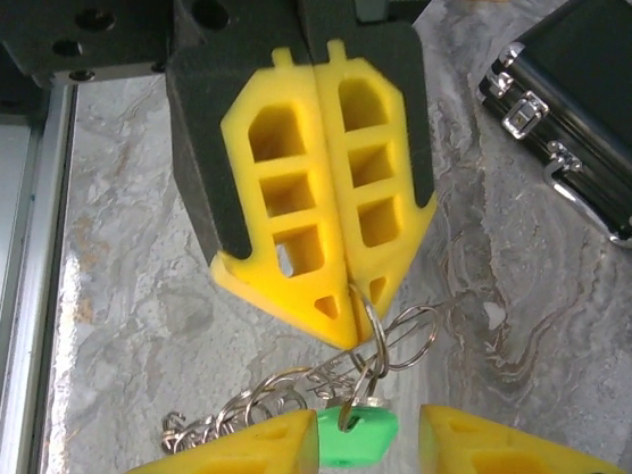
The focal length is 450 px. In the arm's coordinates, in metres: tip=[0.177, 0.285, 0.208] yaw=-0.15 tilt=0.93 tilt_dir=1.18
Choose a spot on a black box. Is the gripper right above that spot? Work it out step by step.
Black box: at (622, 117)
Going straight down, the gripper lands at: (273, 459)
Offset right in the picture ≈ 0.262 m
Offset up in the picture ≈ 0.256 m
Picture right, in the arm's axes = (cos(yaw), sin(yaw)) = (cos(-0.15), sin(-0.15)) = (0.989, -0.149)
Picture up, in the arm's axes = (-sin(yaw), cos(yaw)) = (0.149, 0.989)
Move = offset right × picture right + offset up × picture up = 0.262 × (0.989, -0.149) + 0.256 × (0.149, 0.989) = (0.297, 0.214) m
Goal = tip + move = (0.177, 0.285) + (0.297, 0.214) = (0.474, 0.499) m
Distance to move = √(0.297² + 0.214²) = 0.366 m
Lined up (within 0.02 m)? 0.366 ≥ 0.02, so no
